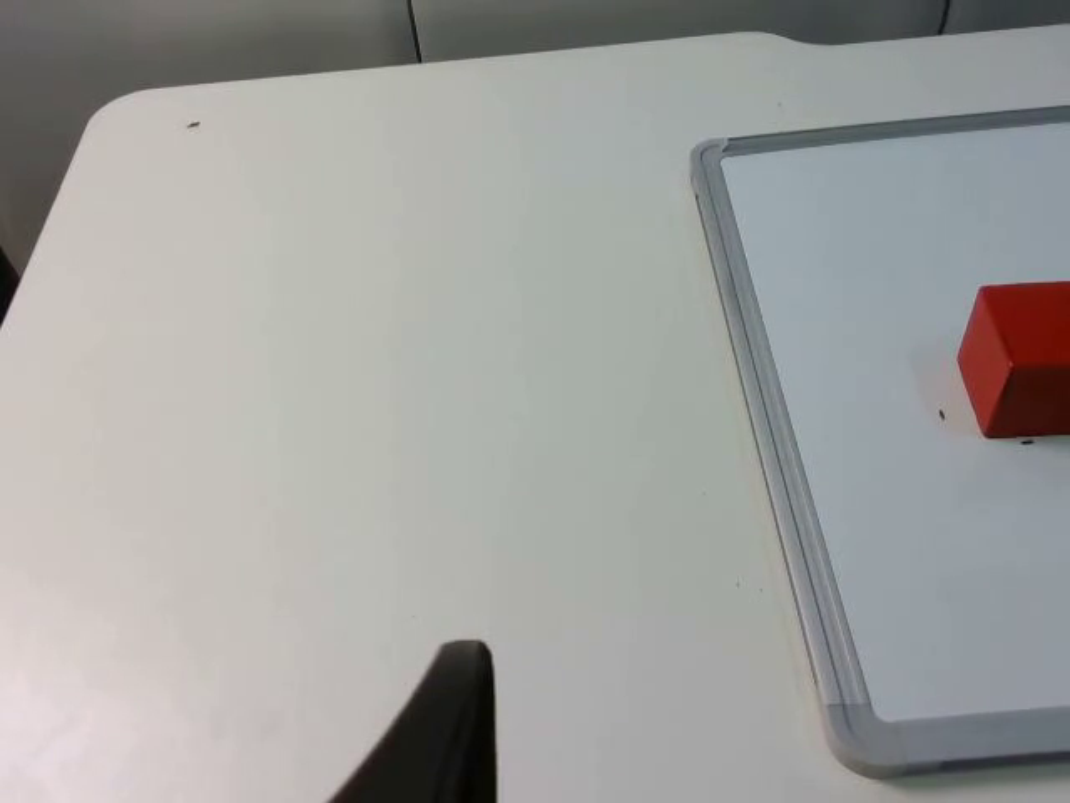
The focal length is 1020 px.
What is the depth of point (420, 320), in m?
0.560
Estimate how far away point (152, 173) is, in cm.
66.9
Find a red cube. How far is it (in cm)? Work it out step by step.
Pixel: (1015, 343)
Endpoints: (1013, 285), (1013, 435)
Apparent span = 435 - 285 = 150 px
Physical span ≈ 6.7 cm
Distance = focal length × physical span / apparent span = 1020 × 6.7 / 150 = 45.6 cm
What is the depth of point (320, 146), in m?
0.675
